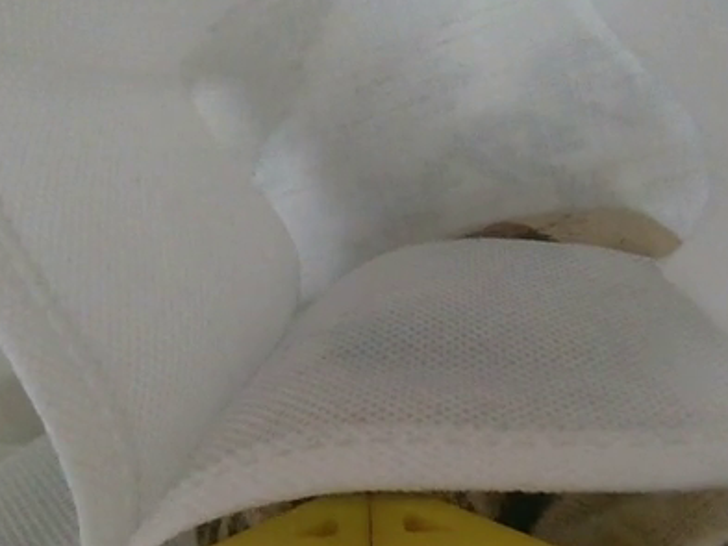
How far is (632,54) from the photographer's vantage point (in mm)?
126

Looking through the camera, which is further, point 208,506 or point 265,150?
point 265,150

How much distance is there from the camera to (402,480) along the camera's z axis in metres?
0.069

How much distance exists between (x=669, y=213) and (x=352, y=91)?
67 mm

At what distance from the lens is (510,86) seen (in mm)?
141

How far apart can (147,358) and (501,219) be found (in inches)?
3.29

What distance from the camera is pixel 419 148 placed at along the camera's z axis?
146 millimetres

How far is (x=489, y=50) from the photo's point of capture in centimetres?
14.0

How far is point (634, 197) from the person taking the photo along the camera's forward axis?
0.142 m

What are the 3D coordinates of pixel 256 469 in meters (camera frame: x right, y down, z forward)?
(-0.011, 0.020, 0.074)

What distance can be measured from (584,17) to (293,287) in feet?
0.250

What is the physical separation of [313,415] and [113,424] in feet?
0.074

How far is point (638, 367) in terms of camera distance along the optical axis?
0.249 ft

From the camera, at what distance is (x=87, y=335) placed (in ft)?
0.263

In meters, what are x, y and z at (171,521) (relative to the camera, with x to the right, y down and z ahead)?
(-0.020, 0.026, 0.076)

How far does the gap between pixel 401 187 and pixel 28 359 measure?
89 mm

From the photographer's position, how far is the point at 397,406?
0.243 ft

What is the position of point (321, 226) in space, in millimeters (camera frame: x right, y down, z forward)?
(-9, -10, 152)

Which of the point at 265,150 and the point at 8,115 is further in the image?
the point at 265,150

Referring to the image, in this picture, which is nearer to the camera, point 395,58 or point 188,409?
point 188,409

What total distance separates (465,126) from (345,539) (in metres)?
0.091
